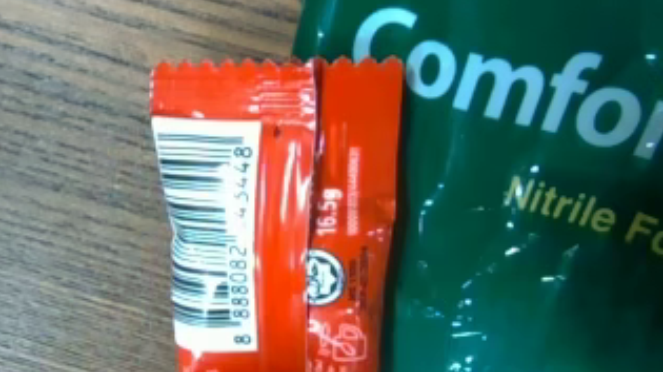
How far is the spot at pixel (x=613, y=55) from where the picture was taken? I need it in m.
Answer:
About 0.083 m.
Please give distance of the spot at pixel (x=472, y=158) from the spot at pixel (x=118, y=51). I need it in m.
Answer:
About 0.054 m.
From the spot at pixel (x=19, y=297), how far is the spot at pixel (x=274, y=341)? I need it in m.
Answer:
About 0.050 m.
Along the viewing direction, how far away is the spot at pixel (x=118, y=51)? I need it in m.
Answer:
About 0.102 m.
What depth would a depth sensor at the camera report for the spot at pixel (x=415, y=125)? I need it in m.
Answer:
About 0.092 m.
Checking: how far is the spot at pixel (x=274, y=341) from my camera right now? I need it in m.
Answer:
About 0.092 m.
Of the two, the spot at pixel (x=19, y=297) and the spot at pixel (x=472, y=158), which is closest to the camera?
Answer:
The spot at pixel (x=472, y=158).
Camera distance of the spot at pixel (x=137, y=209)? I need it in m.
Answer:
About 0.108 m.
